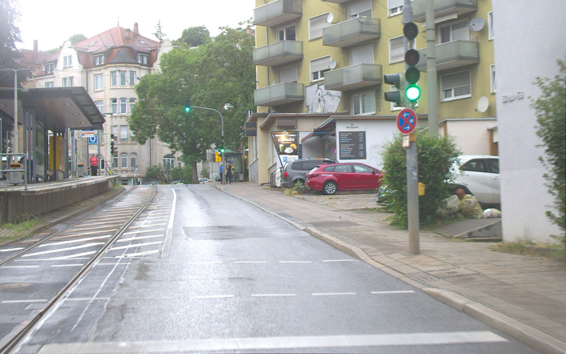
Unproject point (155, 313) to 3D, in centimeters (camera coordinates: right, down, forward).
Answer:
(-130, 144, 1045)

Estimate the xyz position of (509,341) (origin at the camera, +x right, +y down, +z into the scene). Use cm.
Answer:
(192, 140, 849)

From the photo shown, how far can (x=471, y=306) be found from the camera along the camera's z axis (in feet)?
33.0

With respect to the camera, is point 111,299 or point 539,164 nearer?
point 111,299

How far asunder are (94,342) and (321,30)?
58.5m

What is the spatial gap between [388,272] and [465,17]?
141ft

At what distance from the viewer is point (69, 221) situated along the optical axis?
26698 mm

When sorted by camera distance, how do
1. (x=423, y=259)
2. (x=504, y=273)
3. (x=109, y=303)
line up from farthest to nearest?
(x=423, y=259), (x=504, y=273), (x=109, y=303)

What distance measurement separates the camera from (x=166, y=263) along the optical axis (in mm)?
15501

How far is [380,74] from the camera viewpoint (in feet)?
195

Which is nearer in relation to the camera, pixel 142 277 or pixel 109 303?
pixel 109 303

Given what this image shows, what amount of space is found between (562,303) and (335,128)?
5030 cm

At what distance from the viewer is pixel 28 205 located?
26269mm

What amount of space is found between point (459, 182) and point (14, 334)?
556 inches

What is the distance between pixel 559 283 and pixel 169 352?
539 cm

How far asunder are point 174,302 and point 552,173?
7.39 meters

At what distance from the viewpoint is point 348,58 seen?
63.5m

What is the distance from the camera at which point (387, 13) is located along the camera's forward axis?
198ft

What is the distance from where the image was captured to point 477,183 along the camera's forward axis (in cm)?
2417

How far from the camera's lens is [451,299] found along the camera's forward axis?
1076 centimetres

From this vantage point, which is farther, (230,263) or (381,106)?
(381,106)

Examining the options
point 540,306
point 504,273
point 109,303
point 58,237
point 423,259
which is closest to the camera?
point 540,306

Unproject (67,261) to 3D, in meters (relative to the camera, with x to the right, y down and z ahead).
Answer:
(-3.35, 1.38, 15.86)
